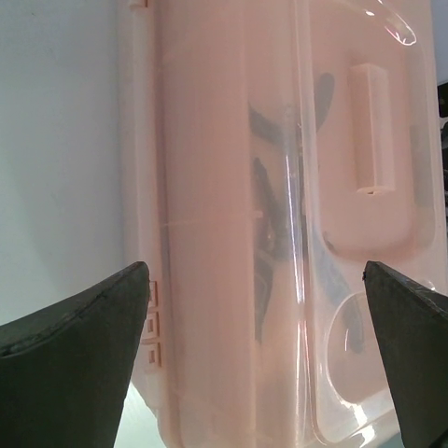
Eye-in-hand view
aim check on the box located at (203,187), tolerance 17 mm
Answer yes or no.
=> No
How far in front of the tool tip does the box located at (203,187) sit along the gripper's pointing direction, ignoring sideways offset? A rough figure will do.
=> Approx. 66 mm
